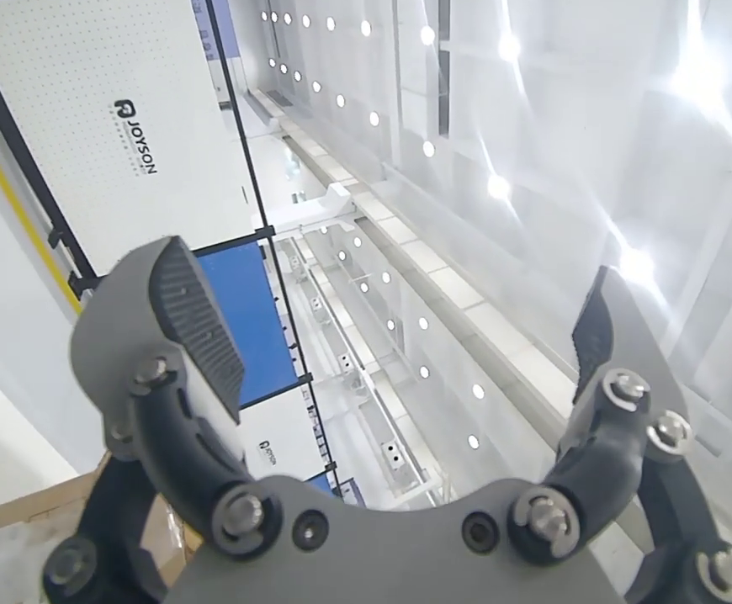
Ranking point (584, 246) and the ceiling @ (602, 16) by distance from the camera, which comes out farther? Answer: point (584, 246)
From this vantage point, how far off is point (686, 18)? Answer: approximately 8.8 ft
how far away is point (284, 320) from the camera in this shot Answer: approximately 10.6 ft
